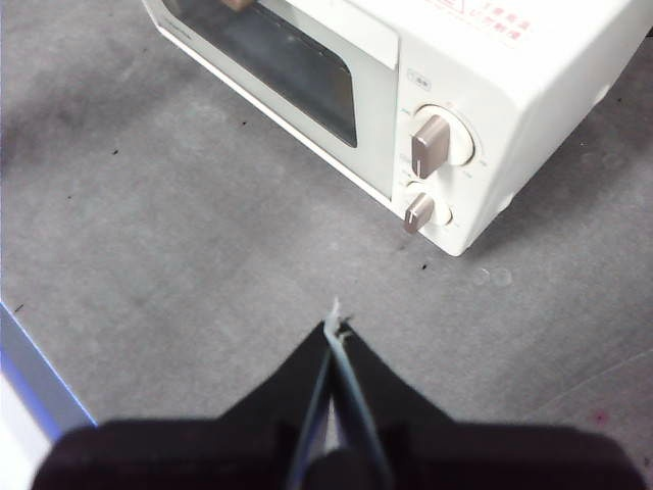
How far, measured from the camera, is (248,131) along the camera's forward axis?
1.426 ft

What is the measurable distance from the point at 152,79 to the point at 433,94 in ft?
1.165

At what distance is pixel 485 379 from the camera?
1.094 ft

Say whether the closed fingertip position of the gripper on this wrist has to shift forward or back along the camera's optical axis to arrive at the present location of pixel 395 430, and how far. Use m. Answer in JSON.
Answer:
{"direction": "back", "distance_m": 0.066}

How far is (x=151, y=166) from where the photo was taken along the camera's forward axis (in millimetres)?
427

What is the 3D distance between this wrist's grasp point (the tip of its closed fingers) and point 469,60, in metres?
0.127

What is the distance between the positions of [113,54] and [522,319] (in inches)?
18.62

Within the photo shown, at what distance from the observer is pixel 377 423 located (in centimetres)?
7.9

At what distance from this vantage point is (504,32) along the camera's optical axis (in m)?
0.189

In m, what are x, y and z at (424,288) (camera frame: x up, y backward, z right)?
(-0.036, -0.363, 0.071)

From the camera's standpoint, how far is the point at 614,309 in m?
0.344

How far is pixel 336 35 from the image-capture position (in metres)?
0.243

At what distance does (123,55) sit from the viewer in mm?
485

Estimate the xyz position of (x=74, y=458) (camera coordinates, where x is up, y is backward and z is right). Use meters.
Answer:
(-0.025, -0.053, -0.030)

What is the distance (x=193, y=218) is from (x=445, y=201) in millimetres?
226

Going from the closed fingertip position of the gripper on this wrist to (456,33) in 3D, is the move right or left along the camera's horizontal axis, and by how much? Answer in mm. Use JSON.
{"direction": "right", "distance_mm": 51}

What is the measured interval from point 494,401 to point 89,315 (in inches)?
12.60

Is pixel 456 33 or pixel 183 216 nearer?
pixel 456 33

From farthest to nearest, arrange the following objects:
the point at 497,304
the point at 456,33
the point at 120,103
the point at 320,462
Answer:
the point at 120,103
the point at 497,304
the point at 456,33
the point at 320,462

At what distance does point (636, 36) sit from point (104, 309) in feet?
1.389

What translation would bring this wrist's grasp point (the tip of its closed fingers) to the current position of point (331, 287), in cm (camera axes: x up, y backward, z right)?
(-0.9, -23.6, -0.3)

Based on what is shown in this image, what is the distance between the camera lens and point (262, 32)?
13.67 inches

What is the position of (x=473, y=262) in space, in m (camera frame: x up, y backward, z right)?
(-0.016, -0.367, 0.111)

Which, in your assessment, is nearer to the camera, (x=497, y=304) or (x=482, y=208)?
(x=482, y=208)

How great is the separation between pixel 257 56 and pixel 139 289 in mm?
212

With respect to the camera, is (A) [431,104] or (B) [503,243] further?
(B) [503,243]

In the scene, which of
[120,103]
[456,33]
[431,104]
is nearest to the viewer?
[456,33]
